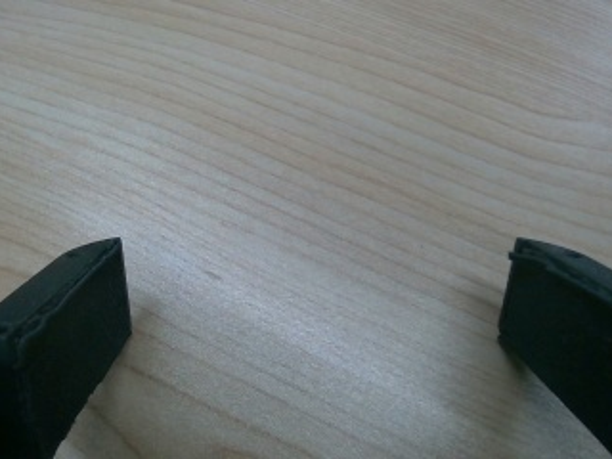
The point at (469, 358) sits 10 cm from the camera.
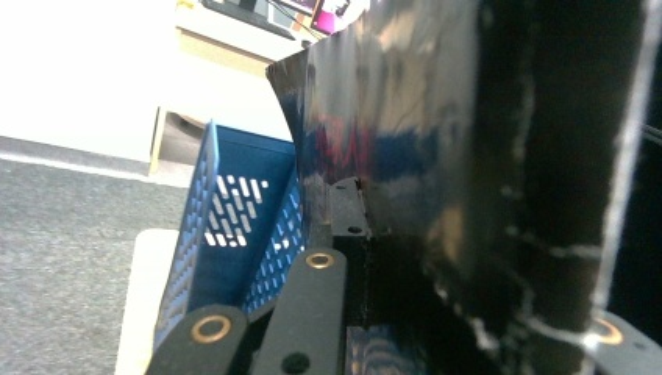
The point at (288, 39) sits 160 cm from the camera.
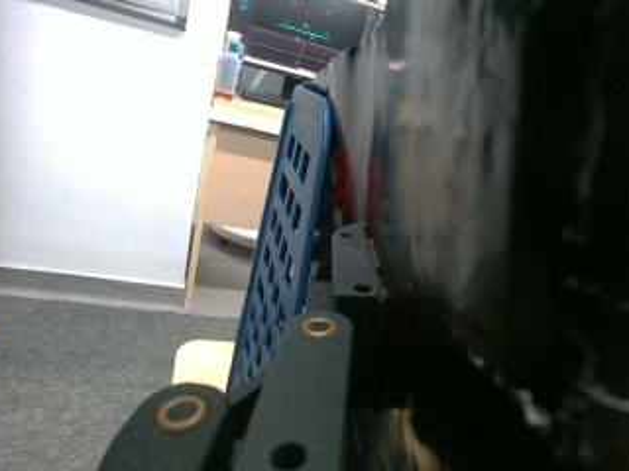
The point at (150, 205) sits 142 cm from the camera.
